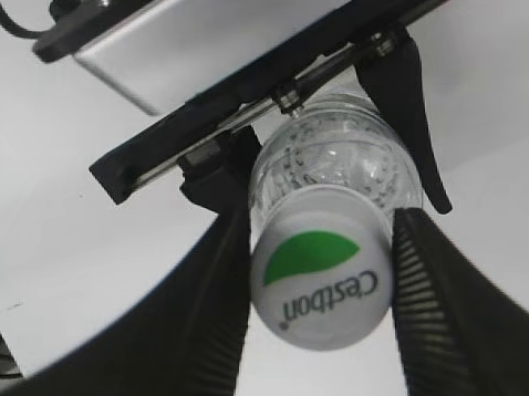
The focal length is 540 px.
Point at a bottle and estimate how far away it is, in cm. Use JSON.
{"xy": [334, 172], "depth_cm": 16.3}
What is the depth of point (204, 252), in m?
0.10
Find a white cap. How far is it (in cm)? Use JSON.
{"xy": [322, 274], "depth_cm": 10.6}
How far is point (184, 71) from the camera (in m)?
0.12
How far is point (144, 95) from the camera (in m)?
0.12
